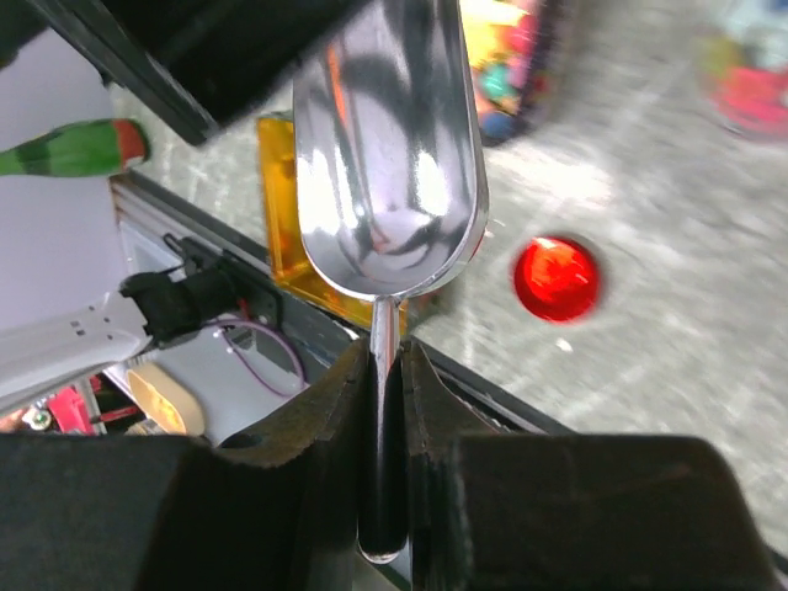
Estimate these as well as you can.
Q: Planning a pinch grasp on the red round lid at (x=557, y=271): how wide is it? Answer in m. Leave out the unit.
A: 0.063
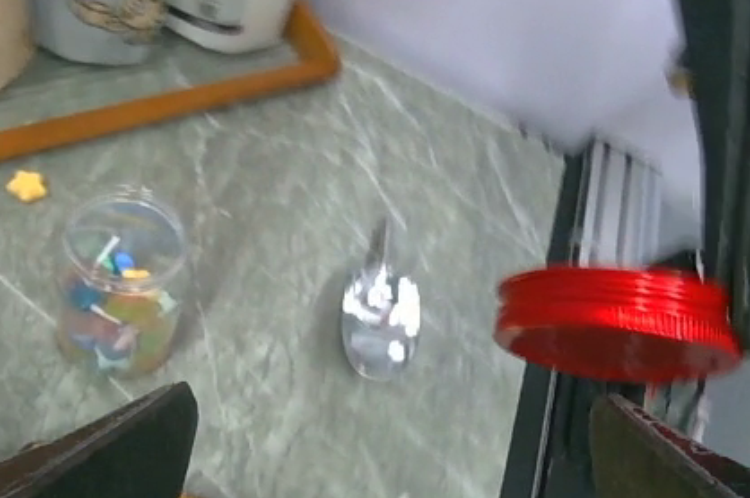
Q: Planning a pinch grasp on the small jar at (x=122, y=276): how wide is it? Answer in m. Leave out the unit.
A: 0.074
